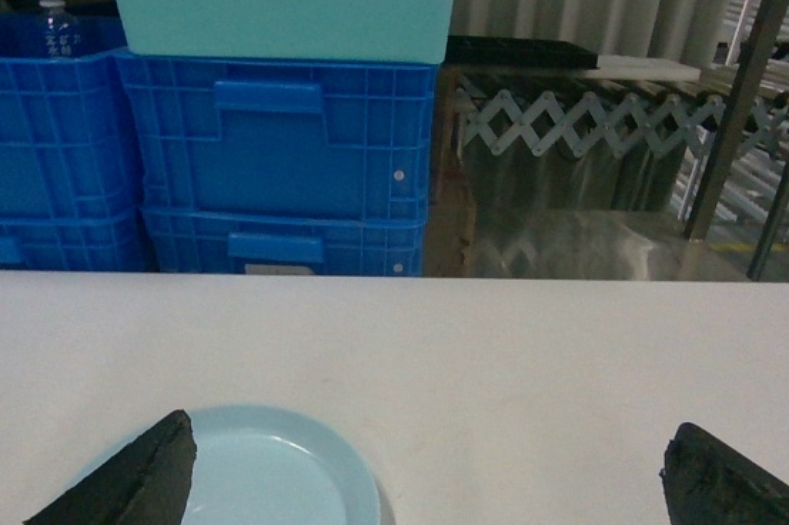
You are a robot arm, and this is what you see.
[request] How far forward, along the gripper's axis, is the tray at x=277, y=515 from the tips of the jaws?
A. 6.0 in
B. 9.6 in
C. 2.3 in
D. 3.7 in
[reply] A.
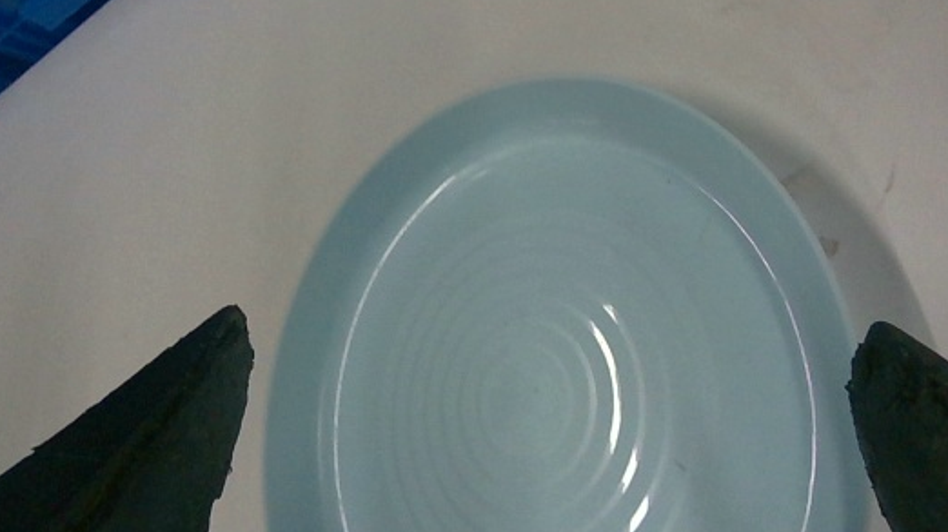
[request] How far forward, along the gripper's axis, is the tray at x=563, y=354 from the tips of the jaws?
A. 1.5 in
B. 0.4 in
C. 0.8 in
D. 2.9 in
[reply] D.
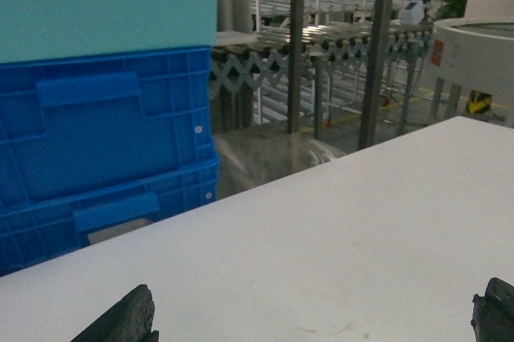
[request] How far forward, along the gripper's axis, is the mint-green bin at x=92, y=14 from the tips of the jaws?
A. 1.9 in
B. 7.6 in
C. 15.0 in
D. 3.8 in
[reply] C.
